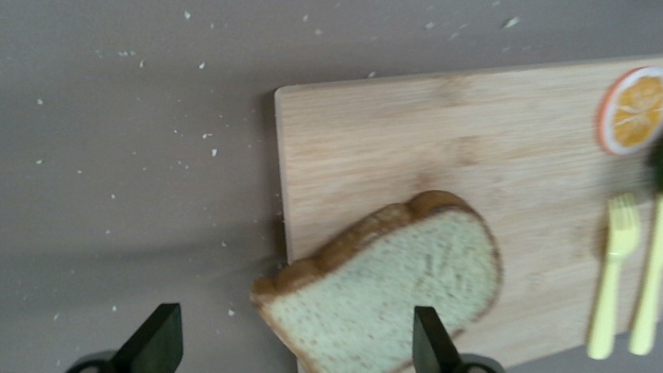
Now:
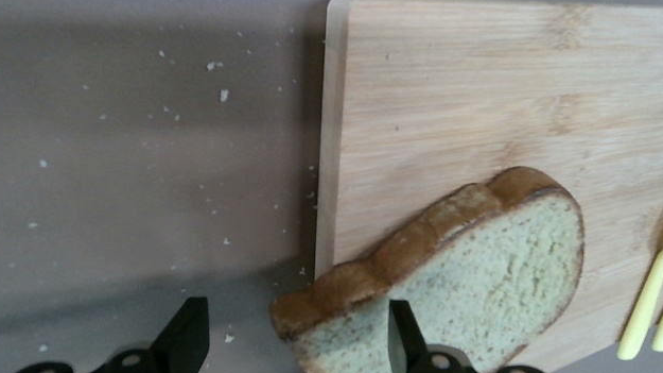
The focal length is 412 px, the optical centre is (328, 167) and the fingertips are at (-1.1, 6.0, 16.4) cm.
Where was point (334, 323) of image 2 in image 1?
[288, 297]
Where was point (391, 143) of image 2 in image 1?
[324, 178]
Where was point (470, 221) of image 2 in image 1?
[382, 230]
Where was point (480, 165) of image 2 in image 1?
[399, 190]
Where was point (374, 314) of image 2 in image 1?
[318, 293]
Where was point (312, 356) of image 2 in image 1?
[276, 320]
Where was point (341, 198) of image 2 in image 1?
[292, 215]
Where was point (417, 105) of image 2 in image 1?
[339, 152]
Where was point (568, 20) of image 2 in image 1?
[451, 87]
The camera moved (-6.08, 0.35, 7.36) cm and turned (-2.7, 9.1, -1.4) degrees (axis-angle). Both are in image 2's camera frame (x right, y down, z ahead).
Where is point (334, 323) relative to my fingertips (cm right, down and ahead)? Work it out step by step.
Same point in image 1: (288, 297)
Lens distortion: small
Without the rotation = (288, 297) rotated by (2.7, -9.1, 1.4) degrees = (218, 278)
Shift in x = 218 - 334 = -116 px
Pixels from centre = 218 - 328 = -110 px
Depth = (focal length × move right - pixels from centre × move ahead) / shift = (412 × (-6.08) - (-110) × 7.36) / (-116) = (-2504.96 - (-809.6)) / (-116) = -1695.36 / (-116) = 14.6 cm
Right of the camera = (x - centre x) × depth / focal length = (334 - 328) × 14.6 / 412 = 0.2 cm
Down from the camera = (y - centre y) × depth / focal length = (323 - 167) × 14.6 / 412 = 5.5 cm
From the fingertips = (right, down, depth) - fingertips = (0.2, 5.5, 14.6) - (-1.1, 6.0, 16.4) = (1.3, -0.5, -1.8) cm
Would closing now pinch that exact spot? yes
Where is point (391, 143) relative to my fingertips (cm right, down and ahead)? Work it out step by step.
Same point in image 1: (324, 178)
Lens distortion: small
Without the rotation = (324, 178) rotated by (2.7, -9.1, 1.4) degrees = (258, 158)
Shift in x = 258 - 391 = -133 px
Pixels from centre = 258 - 328 = -70 px
Depth = (focal length × move right - pixels from centre × move ahead) / shift = (412 × (-6.08) - (-70) × 7.36) / (-133) = (-2504.96 - (-515.2)) / (-133) = -1989.76 / (-133) = 15.0 cm
Right of the camera = (x - centre x) × depth / focal length = (391 - 328) × 15.0 / 412 = 2.3 cm
Down from the camera = (y - centre y) × depth / focal length = (143 - 167) × 15.0 / 412 = -0.9 cm
From the fingertips = (right, down, depth) - fingertips = (2.3, -0.9, 15.0) - (-1.1, 6.0, 16.4) = (3.4, -6.9, -1.4) cm
Would closing now pinch that exact spot? no
